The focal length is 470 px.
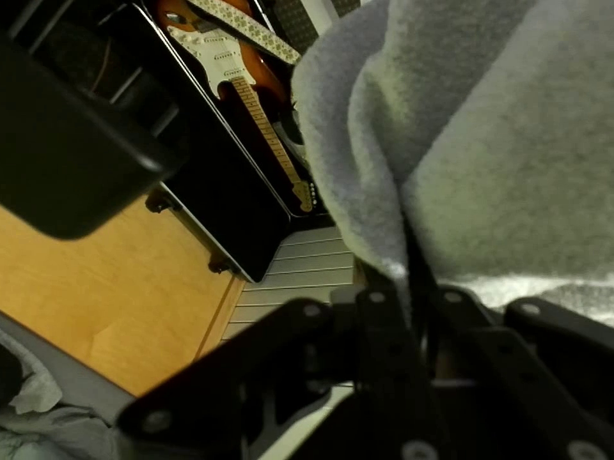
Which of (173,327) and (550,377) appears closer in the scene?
(550,377)

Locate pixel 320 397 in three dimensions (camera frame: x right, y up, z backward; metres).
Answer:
(0.003, -0.044, -0.123)

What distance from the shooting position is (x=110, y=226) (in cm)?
147.7

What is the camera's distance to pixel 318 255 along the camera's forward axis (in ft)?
5.795

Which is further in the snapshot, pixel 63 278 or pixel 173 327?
pixel 173 327

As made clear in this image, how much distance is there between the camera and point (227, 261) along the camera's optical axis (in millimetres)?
1761

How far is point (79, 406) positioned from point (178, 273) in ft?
1.677

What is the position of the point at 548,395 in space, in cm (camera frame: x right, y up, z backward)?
(4.3, -2.9, -8.3)

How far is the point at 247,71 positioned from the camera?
153.9cm

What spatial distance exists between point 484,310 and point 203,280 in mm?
1686

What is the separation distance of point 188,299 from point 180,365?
0.229 meters

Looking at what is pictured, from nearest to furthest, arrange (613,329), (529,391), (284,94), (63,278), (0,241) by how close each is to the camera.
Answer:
(529,391) → (613,329) → (0,241) → (63,278) → (284,94)

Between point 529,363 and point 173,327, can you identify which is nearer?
point 529,363

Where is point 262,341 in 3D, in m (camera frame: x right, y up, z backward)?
(-0.010, -0.025, -0.107)

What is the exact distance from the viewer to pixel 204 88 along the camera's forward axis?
1.659 meters

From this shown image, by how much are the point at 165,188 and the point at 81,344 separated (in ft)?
1.758

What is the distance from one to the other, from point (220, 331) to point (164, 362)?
25.2cm

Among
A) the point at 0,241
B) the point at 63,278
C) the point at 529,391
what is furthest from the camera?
the point at 63,278

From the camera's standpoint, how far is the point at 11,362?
118.9 cm

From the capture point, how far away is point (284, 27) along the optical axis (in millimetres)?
1404

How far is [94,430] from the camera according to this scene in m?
1.409

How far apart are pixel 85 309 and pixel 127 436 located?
142.8cm

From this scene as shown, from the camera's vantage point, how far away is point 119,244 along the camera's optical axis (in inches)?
58.72
